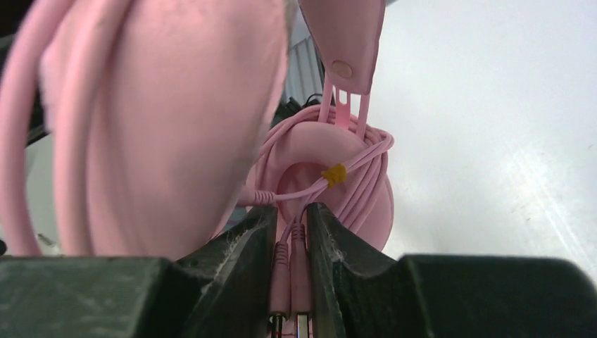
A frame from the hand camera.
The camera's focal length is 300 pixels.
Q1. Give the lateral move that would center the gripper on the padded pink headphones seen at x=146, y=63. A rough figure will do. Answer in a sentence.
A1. In the left-right direction, the padded pink headphones seen at x=146, y=63 is displaced from the claw by 0.03 m left.

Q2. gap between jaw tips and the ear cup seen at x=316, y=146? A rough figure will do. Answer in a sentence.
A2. Measured at the fingertips, my distance to the ear cup seen at x=316, y=146 is 0.05 m.

